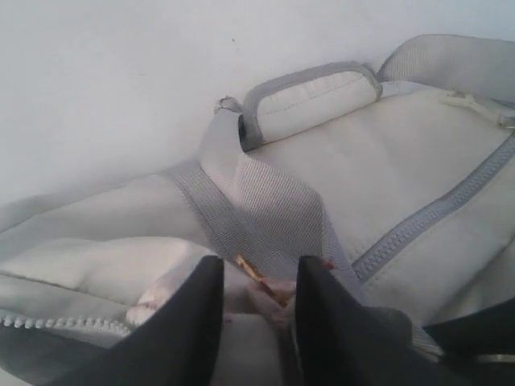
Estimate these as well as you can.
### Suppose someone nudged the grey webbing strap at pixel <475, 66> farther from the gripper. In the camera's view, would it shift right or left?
right

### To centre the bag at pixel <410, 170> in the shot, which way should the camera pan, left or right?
right

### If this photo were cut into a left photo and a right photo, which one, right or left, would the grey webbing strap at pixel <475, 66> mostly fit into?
right

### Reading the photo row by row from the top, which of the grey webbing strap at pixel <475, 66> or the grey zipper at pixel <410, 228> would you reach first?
the grey webbing strap

